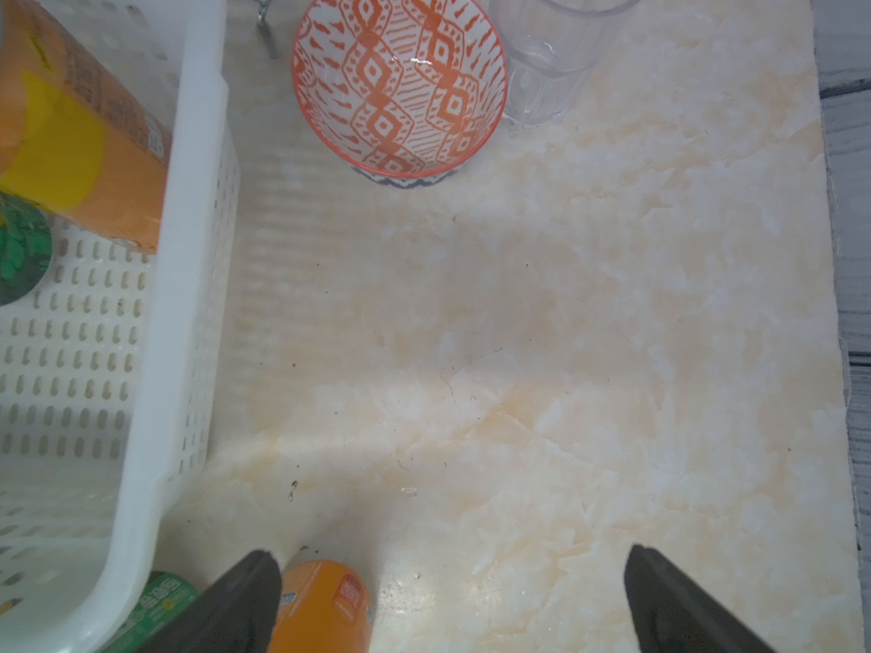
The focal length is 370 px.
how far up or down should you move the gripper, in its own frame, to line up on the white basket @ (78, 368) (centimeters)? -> 2.0 cm down
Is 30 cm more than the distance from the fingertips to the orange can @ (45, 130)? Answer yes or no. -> yes
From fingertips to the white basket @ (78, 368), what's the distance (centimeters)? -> 25.5 cm
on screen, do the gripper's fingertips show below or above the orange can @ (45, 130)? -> below
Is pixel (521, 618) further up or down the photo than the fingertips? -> down
